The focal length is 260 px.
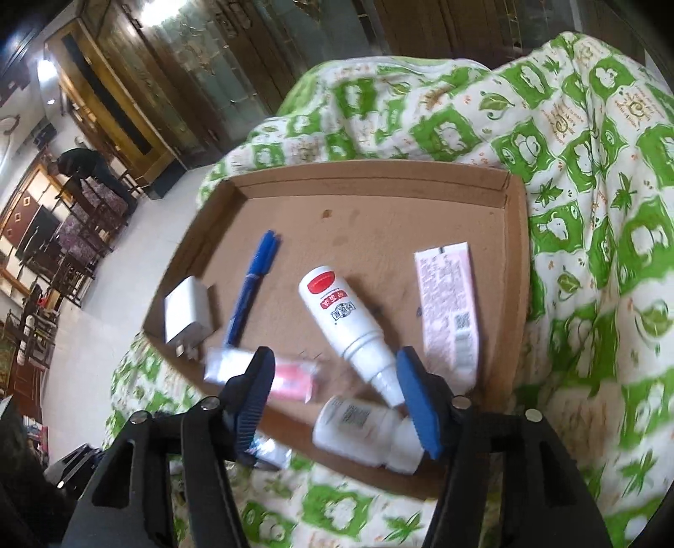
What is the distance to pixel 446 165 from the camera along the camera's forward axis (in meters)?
0.166

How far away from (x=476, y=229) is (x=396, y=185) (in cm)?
7.7

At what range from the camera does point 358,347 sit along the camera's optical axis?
0.463 feet

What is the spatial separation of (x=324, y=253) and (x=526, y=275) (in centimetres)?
15.1

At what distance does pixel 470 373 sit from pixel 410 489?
68mm

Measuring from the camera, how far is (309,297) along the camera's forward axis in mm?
163

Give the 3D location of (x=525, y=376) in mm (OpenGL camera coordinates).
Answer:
(114, -56, -118)

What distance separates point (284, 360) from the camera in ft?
0.573

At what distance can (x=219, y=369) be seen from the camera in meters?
0.180

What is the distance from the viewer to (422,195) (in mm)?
201

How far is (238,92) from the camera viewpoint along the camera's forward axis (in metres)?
1.143

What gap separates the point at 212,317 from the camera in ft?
0.745

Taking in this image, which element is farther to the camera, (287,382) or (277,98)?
(277,98)

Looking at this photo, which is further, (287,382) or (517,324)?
(287,382)

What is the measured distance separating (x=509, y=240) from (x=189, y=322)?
26.1 cm

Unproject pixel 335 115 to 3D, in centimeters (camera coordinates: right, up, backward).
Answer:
(-0.1, 17.0, -22.2)

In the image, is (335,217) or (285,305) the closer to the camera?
(285,305)
